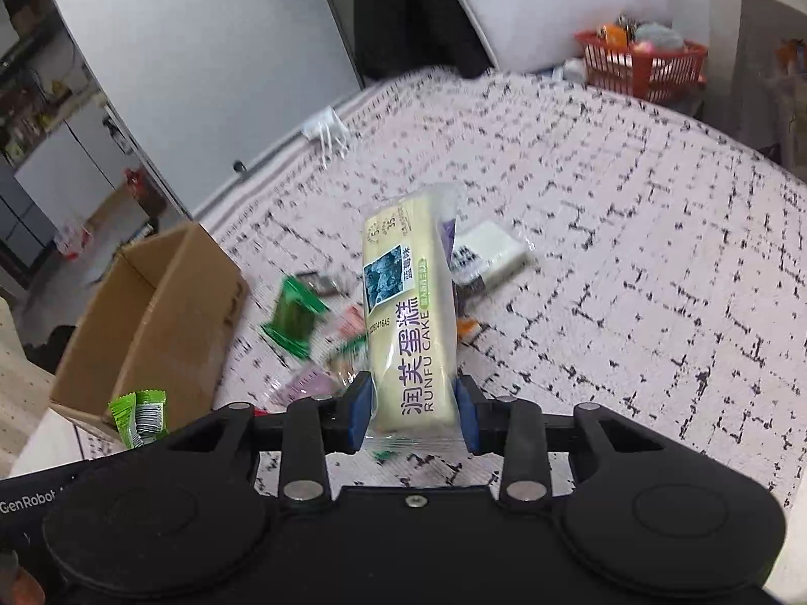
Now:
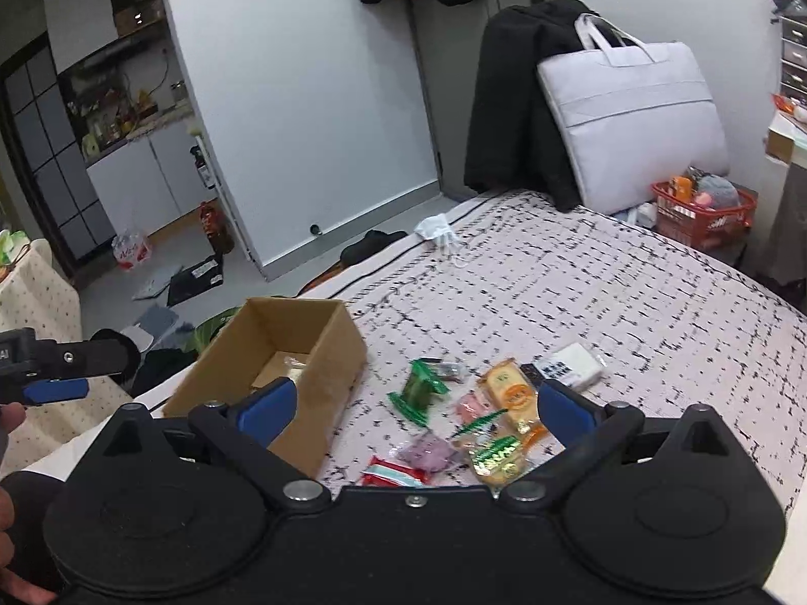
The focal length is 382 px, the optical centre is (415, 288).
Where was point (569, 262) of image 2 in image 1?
[478, 130]
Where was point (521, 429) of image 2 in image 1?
hidden
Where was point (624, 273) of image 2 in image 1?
[550, 133]
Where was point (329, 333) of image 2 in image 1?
[179, 266]
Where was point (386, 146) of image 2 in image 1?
[297, 65]
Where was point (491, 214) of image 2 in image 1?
[387, 97]
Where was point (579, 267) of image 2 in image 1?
[491, 133]
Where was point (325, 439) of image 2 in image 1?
[203, 391]
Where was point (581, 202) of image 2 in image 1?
[491, 64]
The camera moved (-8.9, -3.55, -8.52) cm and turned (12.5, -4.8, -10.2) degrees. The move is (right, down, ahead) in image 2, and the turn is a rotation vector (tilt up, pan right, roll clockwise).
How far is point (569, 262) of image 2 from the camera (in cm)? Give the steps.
In image 1: (478, 130)
Lens distortion: too large to triangulate
Estimated depth ≈ 50.8 cm
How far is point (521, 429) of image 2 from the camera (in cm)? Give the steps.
In image 1: hidden, so can't triangulate
Estimated depth ≈ 32.2 cm
